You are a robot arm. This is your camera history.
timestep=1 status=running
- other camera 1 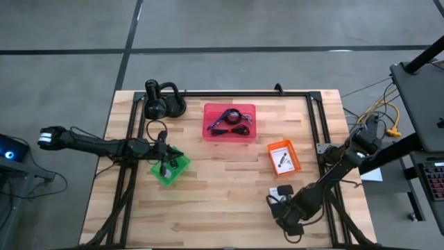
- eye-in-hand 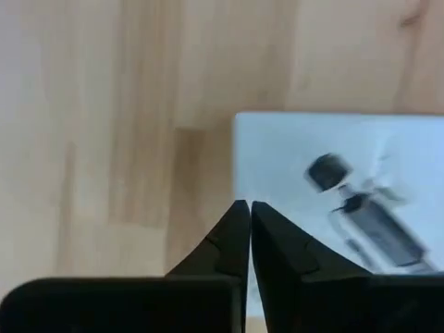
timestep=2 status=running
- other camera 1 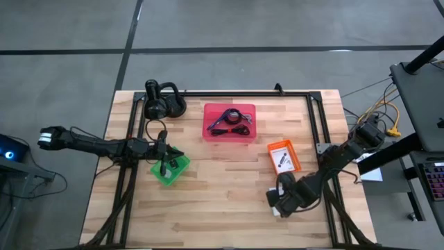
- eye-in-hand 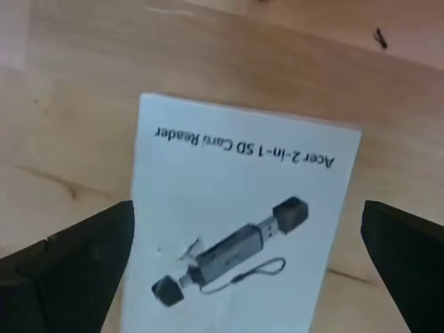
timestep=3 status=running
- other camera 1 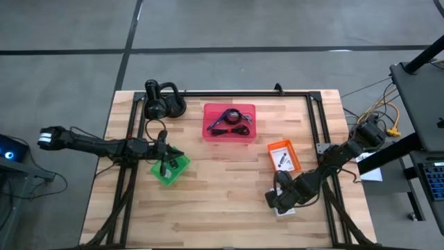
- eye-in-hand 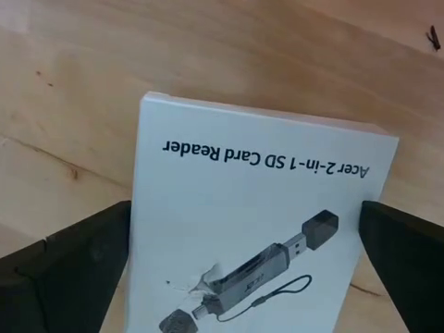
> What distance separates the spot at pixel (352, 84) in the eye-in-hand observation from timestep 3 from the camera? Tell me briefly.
It's roughly 4.4 inches from the lens.
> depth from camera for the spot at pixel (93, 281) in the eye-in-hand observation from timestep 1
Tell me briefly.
Roughly 1.4 inches.
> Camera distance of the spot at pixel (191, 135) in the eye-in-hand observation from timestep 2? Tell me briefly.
I'd say 5.1 inches.
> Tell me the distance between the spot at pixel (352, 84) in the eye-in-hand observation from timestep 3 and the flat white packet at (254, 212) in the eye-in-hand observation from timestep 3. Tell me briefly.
That's roughly 2.4 inches.
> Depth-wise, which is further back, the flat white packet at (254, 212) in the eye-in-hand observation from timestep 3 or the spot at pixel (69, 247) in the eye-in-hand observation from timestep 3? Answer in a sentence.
That would be the flat white packet at (254, 212) in the eye-in-hand observation from timestep 3.
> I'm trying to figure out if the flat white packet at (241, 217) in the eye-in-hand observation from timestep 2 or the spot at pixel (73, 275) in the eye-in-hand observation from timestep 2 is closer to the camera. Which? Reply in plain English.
The spot at pixel (73, 275) in the eye-in-hand observation from timestep 2.
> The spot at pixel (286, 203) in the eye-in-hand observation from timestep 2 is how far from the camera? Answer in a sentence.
The camera is 5.2 inches from the spot at pixel (286, 203) in the eye-in-hand observation from timestep 2.
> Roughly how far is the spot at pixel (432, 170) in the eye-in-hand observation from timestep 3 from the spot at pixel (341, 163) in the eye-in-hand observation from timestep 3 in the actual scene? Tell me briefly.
approx 1.8 inches
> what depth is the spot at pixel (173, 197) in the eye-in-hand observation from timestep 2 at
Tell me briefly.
That's 5.4 inches.
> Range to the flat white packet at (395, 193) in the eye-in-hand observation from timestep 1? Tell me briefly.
Maybe 4.6 inches.
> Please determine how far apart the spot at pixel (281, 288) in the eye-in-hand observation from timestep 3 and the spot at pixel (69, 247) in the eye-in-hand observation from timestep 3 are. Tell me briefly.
They're about 3.1 inches apart.
